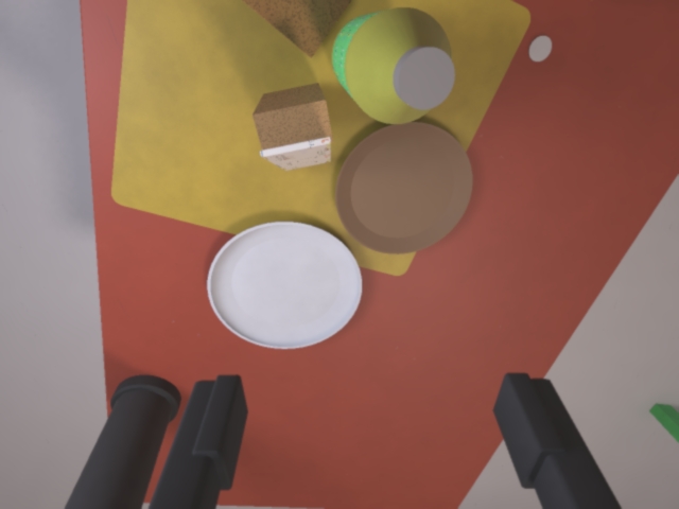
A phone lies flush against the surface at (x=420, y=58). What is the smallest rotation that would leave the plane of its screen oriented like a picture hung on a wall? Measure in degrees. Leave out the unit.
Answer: 90
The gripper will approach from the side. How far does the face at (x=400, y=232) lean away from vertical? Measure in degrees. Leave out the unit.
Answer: 89
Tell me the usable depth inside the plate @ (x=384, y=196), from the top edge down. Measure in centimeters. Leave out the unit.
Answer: 0.8
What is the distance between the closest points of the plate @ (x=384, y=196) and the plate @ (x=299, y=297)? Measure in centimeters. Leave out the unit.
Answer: 1.3
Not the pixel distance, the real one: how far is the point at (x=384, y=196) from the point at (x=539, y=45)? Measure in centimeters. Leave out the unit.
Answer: 20.9
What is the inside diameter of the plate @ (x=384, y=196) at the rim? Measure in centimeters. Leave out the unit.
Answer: 15.2
